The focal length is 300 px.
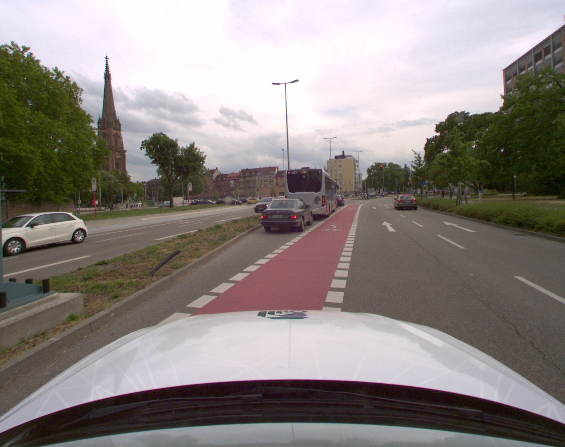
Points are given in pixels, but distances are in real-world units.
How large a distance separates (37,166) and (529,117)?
44965 mm

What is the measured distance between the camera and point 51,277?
229 inches

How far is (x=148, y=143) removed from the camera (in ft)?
138

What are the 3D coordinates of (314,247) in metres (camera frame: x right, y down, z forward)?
(0.89, 0.68, 9.00)

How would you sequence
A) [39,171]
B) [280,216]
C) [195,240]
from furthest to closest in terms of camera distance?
[39,171], [280,216], [195,240]

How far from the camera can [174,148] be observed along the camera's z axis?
42.4 m

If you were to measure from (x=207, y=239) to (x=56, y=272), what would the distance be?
4538 mm

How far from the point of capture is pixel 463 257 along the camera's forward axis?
7.28 m

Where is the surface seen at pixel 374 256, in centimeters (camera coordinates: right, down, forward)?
(224, 78, 759)

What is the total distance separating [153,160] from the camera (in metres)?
43.1

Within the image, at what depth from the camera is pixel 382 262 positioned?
6.95 m

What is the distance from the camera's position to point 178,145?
4249 centimetres

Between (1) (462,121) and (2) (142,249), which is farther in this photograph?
(1) (462,121)

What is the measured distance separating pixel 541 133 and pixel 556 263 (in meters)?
32.9

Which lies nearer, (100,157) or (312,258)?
(312,258)

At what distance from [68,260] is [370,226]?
11.9 metres

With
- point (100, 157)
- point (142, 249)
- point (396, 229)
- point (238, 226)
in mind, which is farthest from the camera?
point (100, 157)

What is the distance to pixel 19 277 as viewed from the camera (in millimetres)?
6856

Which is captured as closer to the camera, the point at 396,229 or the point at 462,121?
the point at 396,229

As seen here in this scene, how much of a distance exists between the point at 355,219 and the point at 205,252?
1339cm

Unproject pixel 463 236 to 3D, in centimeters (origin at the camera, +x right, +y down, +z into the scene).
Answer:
(622, 42, 1068)

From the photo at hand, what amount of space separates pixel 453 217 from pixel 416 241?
10.9 metres

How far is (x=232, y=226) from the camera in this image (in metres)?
15.0
